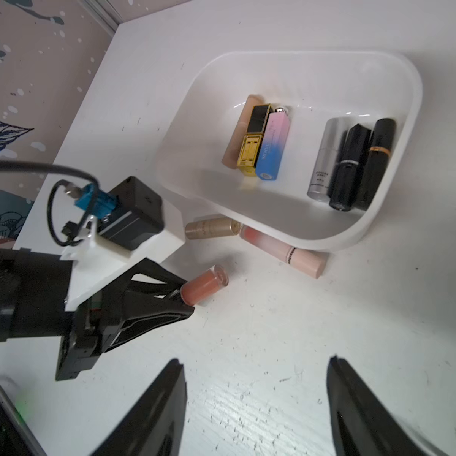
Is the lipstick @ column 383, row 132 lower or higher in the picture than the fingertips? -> higher
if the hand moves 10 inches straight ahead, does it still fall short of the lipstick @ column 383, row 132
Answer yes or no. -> no
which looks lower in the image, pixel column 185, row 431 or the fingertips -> pixel column 185, row 431
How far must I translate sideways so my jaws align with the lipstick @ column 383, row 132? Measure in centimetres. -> 11.6 centimetres right
